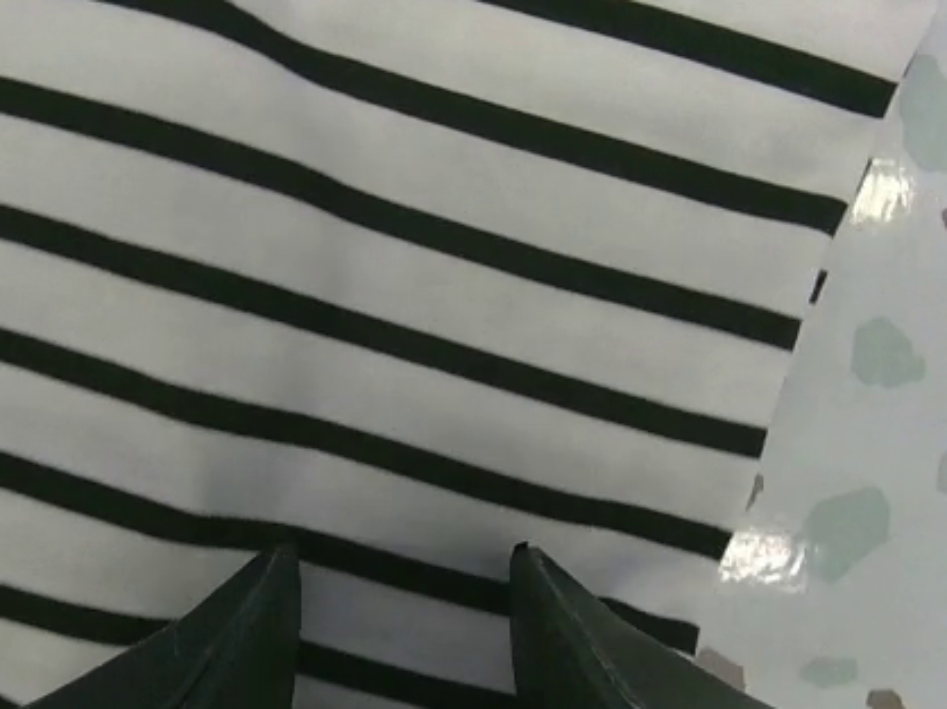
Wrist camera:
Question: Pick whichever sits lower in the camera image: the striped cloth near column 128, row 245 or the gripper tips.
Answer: the gripper tips

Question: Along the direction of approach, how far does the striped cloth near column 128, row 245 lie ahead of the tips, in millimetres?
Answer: 43mm

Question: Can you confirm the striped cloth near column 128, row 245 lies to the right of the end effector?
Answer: no

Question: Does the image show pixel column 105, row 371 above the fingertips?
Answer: yes

